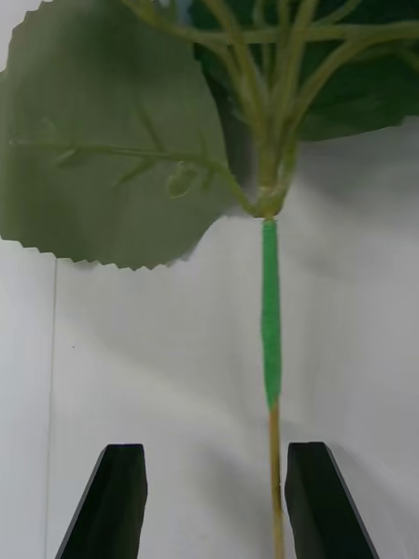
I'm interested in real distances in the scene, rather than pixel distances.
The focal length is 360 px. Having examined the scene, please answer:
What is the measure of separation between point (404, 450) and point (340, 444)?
0.056ft

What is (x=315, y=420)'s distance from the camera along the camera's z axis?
0.108 meters

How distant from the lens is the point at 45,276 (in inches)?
5.96

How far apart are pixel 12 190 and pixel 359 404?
13.2cm

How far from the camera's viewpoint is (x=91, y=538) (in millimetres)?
85

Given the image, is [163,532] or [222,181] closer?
[222,181]

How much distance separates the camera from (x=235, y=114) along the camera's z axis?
0.103 m

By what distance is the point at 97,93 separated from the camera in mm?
110

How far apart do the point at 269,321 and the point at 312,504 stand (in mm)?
48

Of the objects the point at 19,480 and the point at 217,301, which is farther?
the point at 19,480

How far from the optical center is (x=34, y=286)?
155mm

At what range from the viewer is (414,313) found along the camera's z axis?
0.091m

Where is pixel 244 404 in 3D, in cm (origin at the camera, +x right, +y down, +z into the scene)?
(1.1, 4.1, 11.8)

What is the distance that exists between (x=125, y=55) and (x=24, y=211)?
6.3 cm

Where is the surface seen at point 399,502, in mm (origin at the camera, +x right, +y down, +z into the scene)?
(54, 63, 101)

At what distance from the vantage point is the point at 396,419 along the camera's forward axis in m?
0.097
